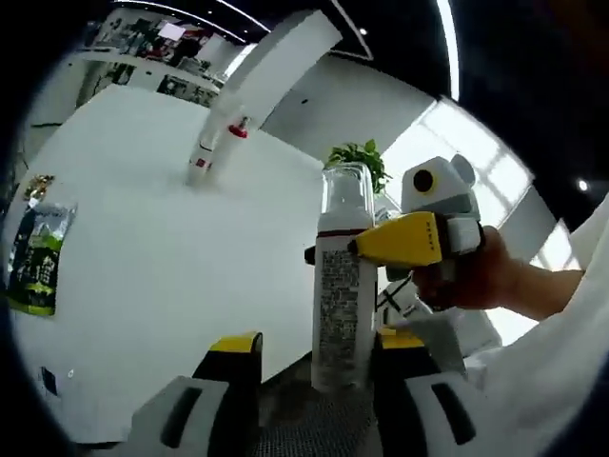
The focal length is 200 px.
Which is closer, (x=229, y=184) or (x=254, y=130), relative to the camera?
(x=229, y=184)

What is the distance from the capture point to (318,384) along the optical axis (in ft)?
0.268

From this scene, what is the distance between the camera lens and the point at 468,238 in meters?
0.096

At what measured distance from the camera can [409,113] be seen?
2.193 m

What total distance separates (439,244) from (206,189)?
15.58 inches

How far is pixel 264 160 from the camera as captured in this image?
0.715 metres

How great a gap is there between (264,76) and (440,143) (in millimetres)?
2523

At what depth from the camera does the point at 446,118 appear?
1.958 meters

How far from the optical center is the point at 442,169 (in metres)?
0.148

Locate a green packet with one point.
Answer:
[35, 257]

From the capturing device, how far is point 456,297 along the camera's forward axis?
0.163 meters

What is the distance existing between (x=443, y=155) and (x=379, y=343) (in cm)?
280.9

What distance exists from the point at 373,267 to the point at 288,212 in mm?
453

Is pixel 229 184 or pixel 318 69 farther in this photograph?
pixel 318 69

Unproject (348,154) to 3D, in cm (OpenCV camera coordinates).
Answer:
(20.7, -51.0, 110.5)

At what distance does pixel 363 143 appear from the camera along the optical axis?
2.531m

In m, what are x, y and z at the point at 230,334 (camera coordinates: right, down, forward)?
(-0.094, 0.106, 0.195)

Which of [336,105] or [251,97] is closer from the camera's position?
[251,97]
